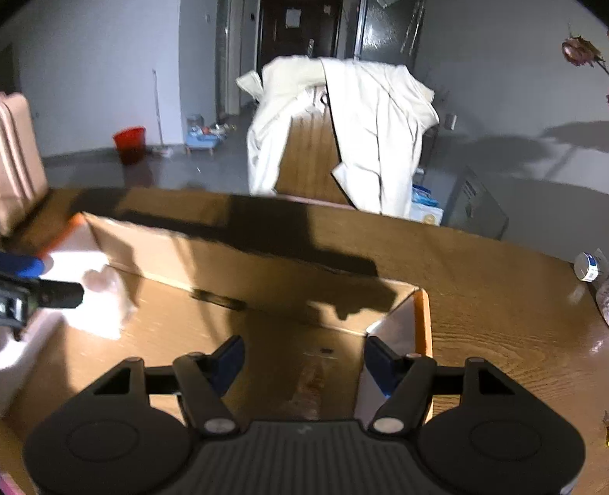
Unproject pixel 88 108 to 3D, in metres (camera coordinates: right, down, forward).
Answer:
(-2.266, -1.538, 2.126)

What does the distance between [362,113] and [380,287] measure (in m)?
0.716

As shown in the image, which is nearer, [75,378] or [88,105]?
[75,378]

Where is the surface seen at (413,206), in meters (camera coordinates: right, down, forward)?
(0.558, -0.219, 1.401)

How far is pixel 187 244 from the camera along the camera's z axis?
0.745ft

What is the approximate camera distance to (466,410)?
5.2 cm

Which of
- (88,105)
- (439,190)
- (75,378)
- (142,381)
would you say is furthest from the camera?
(88,105)

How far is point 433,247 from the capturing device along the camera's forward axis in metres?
0.357

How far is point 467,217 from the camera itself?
1.105 meters

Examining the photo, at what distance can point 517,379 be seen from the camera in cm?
20.6

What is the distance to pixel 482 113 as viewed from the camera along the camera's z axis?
1.006 meters

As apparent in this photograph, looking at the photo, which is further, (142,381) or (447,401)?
(447,401)

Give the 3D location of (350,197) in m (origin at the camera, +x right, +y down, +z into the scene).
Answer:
(0.141, -0.153, 0.870)

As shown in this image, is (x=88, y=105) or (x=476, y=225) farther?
(x=88, y=105)

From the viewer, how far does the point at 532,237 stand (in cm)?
66.1

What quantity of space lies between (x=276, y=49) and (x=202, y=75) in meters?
1.827

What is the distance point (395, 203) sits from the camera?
83.7cm

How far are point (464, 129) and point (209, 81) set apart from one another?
268.5cm

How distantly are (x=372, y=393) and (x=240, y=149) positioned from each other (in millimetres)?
2740

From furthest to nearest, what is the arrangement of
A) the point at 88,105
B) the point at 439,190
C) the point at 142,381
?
the point at 88,105 > the point at 439,190 > the point at 142,381

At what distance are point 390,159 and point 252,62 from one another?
4122mm

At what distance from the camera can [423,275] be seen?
1.030 ft

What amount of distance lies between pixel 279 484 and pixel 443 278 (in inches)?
12.75
